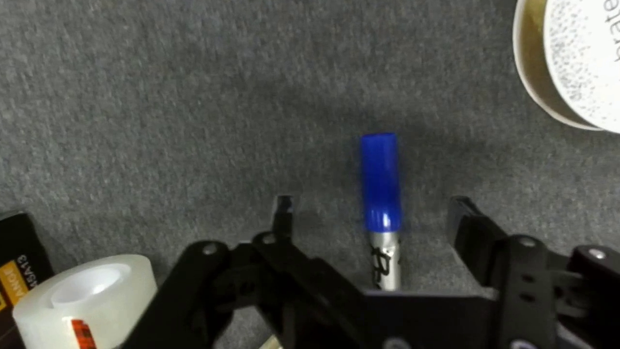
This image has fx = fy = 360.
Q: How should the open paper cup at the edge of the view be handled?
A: It should be kept upright and gripped gently so that it is neither crushed nor tipped over.
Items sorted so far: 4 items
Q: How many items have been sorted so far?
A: Four items have been sorted so far.
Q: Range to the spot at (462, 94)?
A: Around 168 mm.
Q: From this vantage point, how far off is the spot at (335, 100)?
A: Around 167 mm.
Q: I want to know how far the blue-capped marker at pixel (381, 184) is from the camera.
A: Around 162 mm.
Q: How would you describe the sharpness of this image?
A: The image is somewhat soft, and fine details are not crisp.
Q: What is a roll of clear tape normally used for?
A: It is normally used for sticking or sealing light items such as paper together.
